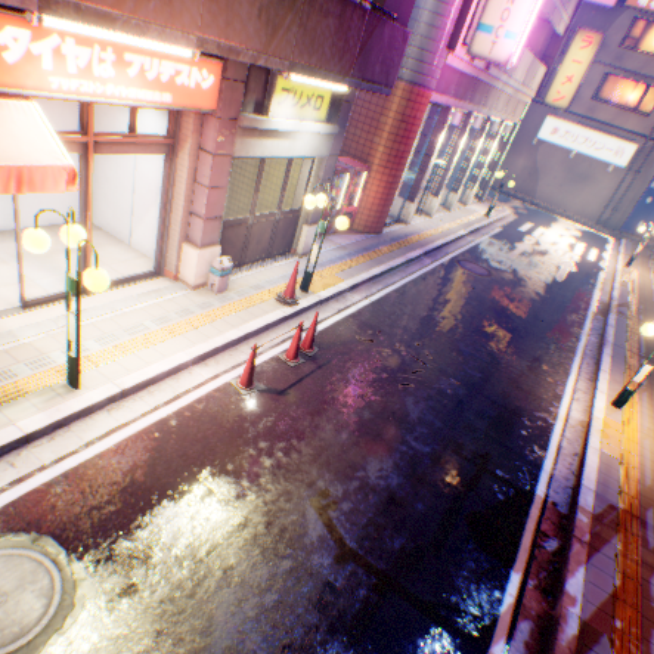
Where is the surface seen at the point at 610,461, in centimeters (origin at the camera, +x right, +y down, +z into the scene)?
(522, 252, 868)

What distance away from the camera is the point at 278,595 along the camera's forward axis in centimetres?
485

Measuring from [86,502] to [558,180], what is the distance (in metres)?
37.9

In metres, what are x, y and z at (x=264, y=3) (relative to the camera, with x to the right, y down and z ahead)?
(-0.85, -4.32, 6.77)

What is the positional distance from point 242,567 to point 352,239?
12031 millimetres

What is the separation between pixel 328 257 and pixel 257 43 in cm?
699

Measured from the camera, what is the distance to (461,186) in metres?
23.5

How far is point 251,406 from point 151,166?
545 centimetres

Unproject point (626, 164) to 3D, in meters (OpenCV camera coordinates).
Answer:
(19.80, -10.56, 32.96)

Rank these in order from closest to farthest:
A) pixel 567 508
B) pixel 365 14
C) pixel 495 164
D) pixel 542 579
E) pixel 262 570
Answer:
pixel 262 570, pixel 542 579, pixel 567 508, pixel 365 14, pixel 495 164

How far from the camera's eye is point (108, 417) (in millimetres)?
6327

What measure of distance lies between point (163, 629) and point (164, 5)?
21.6ft

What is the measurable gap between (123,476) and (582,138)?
123 feet

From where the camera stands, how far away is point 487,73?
1810 centimetres

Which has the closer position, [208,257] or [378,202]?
[208,257]

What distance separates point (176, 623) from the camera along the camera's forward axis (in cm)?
431

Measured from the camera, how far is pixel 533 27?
24.9 metres

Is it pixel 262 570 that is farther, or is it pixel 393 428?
pixel 393 428

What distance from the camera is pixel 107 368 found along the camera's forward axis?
688 centimetres

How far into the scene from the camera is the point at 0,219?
30.5 ft

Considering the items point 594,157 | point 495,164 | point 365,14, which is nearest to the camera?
point 365,14

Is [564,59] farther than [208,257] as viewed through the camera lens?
Yes

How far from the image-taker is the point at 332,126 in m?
11.2
